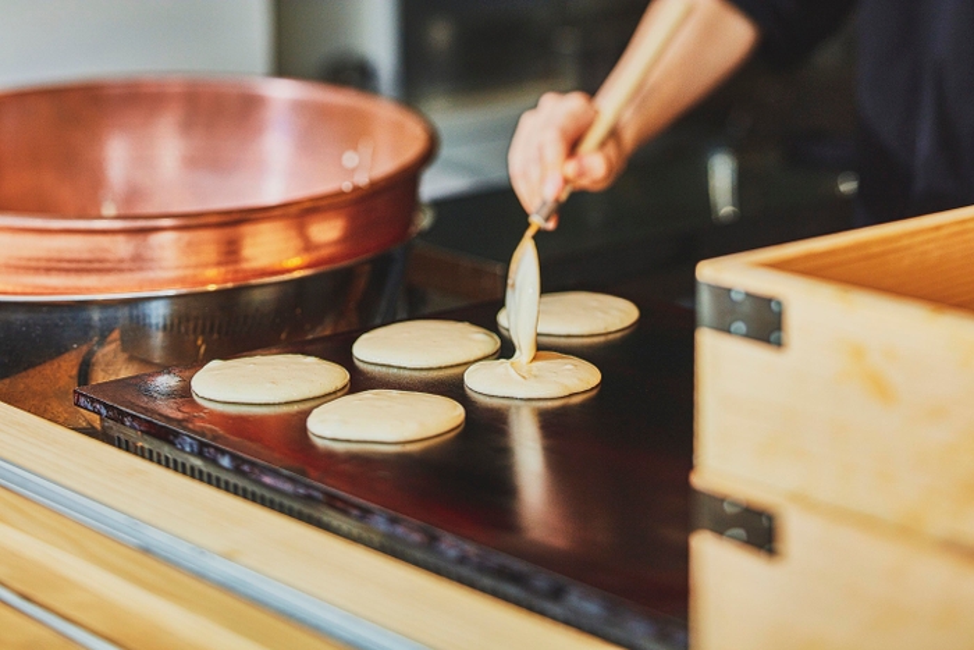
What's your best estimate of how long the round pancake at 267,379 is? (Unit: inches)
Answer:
4.0
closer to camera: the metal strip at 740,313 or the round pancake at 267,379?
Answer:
metal strip
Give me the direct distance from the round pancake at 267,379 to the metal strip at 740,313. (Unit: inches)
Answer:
16.4
